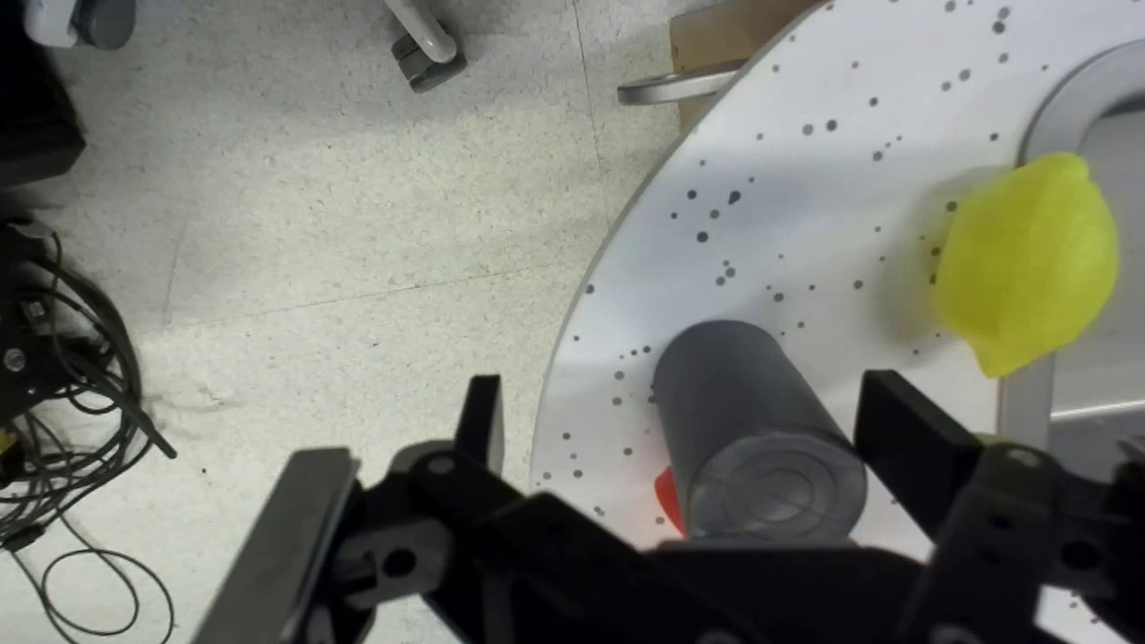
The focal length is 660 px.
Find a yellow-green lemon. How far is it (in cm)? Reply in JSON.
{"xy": [1030, 263], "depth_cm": 16.0}
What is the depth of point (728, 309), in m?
0.20
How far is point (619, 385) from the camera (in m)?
0.21
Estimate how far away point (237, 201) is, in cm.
77.0
